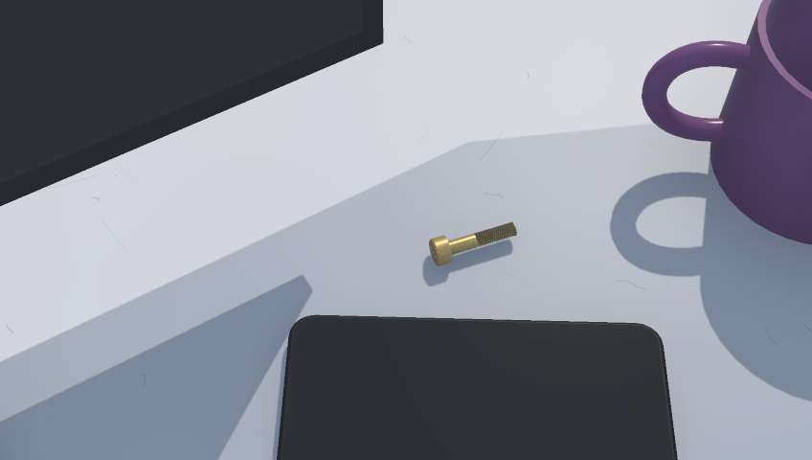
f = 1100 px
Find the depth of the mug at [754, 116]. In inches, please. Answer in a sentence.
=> I'd estimate 16.7 inches.
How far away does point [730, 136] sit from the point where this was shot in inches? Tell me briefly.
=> Approximately 17.7 inches.
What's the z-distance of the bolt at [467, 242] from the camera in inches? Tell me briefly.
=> Close to 17.3 inches.
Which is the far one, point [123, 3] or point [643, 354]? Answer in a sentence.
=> The more distant is point [643, 354].
